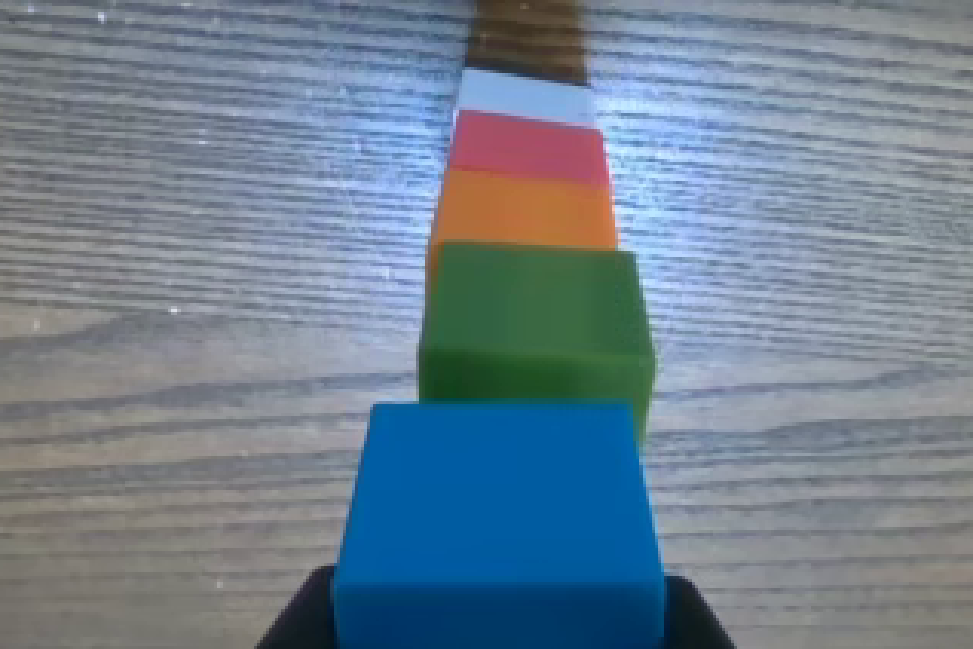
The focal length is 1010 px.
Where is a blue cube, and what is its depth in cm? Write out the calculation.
Position in the image: (500, 583)
Edges: (335, 604), (662, 604)
Apparent size = 662 − 335 = 327 px
Actual size ≈ 2.6 cm
Depth = focal length × actual size / apparent size = 1010 × 2.6 / 327 = 8.0 cm
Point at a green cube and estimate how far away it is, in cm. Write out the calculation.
Position in the image: (533, 326)
Edges: (425, 310), (649, 345)
Apparent size = √((649 − 425)² + (345 − 310)²) = 227 px
Actual size ≈ 2.5 cm
Depth = focal length × actual size / apparent size = 1010 × 2.5 / 227 = 11.1 cm
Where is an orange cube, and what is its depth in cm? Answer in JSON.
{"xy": [494, 209], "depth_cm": 14.0}
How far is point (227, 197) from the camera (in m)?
0.21
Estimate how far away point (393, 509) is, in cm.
8.6
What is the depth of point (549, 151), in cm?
16.2
